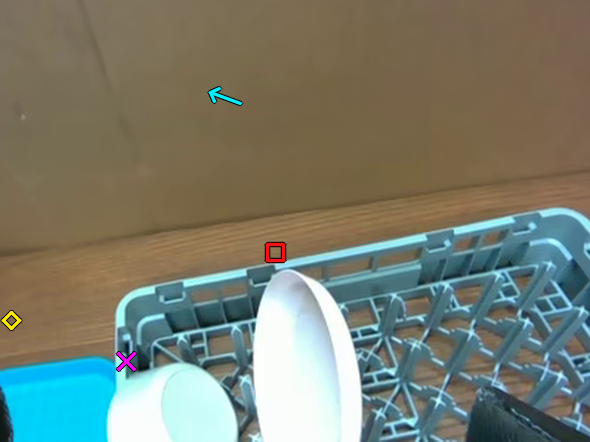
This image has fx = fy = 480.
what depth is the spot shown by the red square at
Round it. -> 63 cm
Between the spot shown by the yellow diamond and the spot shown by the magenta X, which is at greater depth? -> the spot shown by the yellow diamond
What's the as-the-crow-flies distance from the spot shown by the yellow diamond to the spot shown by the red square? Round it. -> 35 cm
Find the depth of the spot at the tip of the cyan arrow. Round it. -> 51 cm
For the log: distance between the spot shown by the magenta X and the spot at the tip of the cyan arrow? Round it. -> 29 cm
